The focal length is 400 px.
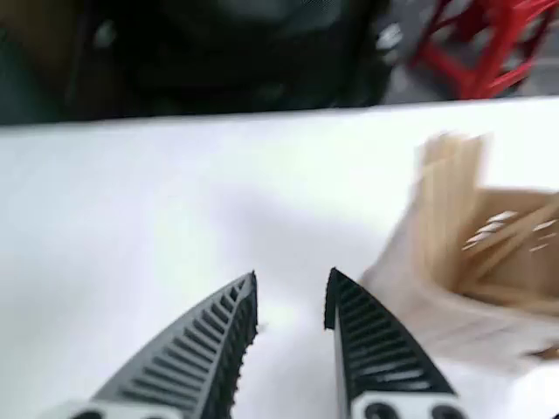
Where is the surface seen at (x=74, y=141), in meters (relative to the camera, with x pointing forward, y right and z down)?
(0.352, -0.173, -0.055)

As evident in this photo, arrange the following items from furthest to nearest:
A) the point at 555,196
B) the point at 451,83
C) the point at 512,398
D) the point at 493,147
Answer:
the point at 451,83 → the point at 493,147 → the point at 512,398 → the point at 555,196

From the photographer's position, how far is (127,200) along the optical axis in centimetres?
33.6

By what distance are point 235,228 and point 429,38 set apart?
4.234 ft

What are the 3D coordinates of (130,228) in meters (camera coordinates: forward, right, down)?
(0.328, -0.115, 0.020)

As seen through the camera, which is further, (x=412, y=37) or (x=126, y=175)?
(x=412, y=37)

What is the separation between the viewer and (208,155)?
1.162ft

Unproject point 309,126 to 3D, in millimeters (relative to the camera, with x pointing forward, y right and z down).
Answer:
(370, 37, -73)

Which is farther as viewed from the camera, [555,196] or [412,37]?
[412,37]

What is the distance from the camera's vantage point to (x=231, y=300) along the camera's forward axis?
116 millimetres

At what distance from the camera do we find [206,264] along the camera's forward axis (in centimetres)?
32.1

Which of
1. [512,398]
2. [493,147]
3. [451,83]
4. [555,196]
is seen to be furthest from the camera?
[451,83]

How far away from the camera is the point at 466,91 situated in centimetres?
129.3

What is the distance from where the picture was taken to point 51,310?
0.305m

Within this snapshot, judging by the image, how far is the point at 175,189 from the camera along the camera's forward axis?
341mm

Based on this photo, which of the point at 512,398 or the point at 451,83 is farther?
the point at 451,83

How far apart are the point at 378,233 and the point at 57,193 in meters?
0.273

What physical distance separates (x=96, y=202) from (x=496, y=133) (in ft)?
1.210

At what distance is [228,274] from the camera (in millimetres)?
319

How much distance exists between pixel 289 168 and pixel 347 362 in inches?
10.66

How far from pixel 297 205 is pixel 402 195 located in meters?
0.094

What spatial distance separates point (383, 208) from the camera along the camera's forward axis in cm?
34.6

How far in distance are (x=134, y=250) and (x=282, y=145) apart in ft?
0.514
